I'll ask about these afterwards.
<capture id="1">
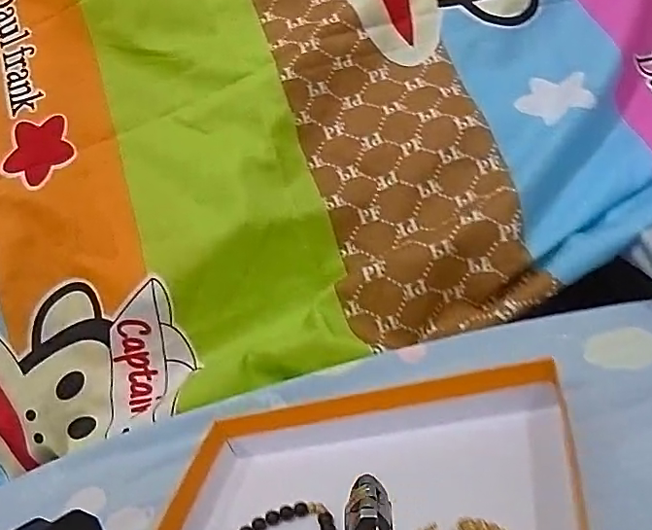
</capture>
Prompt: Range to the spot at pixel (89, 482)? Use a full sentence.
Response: The spot at pixel (89, 482) is at a depth of 39.6 cm.

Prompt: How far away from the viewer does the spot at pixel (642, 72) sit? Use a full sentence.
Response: From where the picture was taken, the spot at pixel (642, 72) is about 47.0 cm away.

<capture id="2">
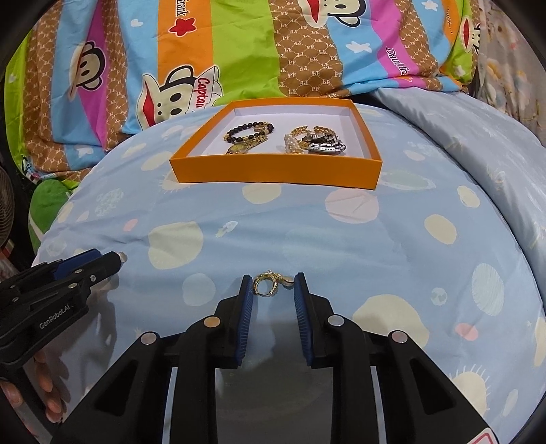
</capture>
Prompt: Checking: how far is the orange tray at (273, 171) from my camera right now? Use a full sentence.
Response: The camera sees the orange tray at (273, 171) at a depth of 18.6 cm.

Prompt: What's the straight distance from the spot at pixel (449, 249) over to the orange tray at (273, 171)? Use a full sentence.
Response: The distance separating the spot at pixel (449, 249) and the orange tray at (273, 171) is roughly 16.9 cm.

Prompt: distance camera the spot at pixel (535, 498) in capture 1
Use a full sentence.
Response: Looking through the camera, the spot at pixel (535, 498) in capture 1 is about 24.8 cm away.

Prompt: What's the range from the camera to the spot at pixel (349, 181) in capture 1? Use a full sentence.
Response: The distance between the lens and the spot at pixel (349, 181) in capture 1 is 47.2 cm.

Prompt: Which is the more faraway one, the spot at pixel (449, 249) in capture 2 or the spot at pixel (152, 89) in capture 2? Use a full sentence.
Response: Of the spot at pixel (449, 249) in capture 2 and the spot at pixel (152, 89) in capture 2, the one with the larger depth is the spot at pixel (152, 89) in capture 2.

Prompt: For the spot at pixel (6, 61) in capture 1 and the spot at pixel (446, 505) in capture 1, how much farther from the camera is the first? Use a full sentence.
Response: The distance from the camera to the spot at pixel (6, 61) in capture 1 exceeds that to the spot at pixel (446, 505) in capture 1 by 22.5 cm.

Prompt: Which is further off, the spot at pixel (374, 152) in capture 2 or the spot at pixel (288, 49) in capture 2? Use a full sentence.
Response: Ranking the spot at pixel (374, 152) in capture 2 and the spot at pixel (288, 49) in capture 2 by depth, the farther comes out as the spot at pixel (288, 49) in capture 2.

